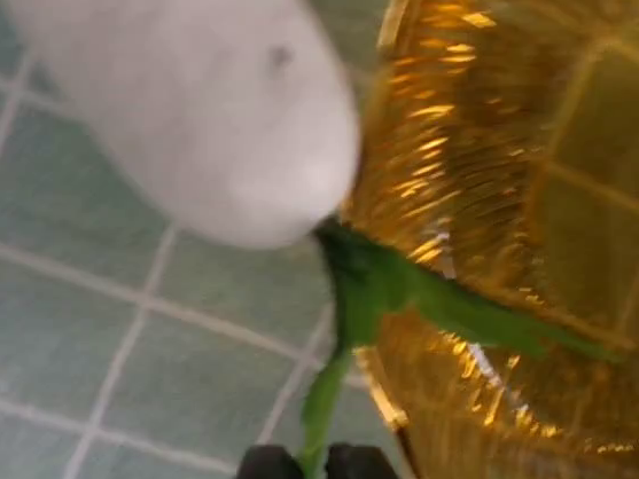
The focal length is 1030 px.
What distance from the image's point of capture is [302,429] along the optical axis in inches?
11.37

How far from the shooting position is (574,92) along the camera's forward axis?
0.294 m

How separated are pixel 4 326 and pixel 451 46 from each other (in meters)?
0.135

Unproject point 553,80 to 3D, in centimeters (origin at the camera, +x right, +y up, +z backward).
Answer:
(6.5, 4.4, -29.1)

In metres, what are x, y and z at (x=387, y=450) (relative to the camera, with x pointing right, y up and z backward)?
(0.019, -0.061, -0.297)

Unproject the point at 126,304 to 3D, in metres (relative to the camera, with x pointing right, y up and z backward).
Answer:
(-0.050, -0.017, -0.266)

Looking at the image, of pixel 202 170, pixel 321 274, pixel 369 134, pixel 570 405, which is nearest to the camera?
pixel 202 170

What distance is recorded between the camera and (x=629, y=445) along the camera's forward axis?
32.8 cm

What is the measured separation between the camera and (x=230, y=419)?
0.281 metres

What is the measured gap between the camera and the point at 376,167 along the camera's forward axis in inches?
10.42

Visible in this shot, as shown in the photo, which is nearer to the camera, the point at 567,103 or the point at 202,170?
the point at 202,170

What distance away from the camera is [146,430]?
0.274m

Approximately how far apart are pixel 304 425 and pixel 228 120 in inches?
4.37

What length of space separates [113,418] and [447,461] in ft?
0.304

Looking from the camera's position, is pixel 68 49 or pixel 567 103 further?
pixel 567 103

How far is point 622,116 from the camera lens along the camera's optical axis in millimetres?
302

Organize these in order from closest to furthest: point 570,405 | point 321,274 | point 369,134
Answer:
point 369,134, point 321,274, point 570,405

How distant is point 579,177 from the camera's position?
0.302 metres

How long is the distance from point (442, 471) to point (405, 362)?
0.032m

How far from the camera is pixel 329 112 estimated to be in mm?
215

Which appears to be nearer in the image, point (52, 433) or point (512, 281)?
point (52, 433)

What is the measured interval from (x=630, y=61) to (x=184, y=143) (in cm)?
15.0

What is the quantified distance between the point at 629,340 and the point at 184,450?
14.1 centimetres
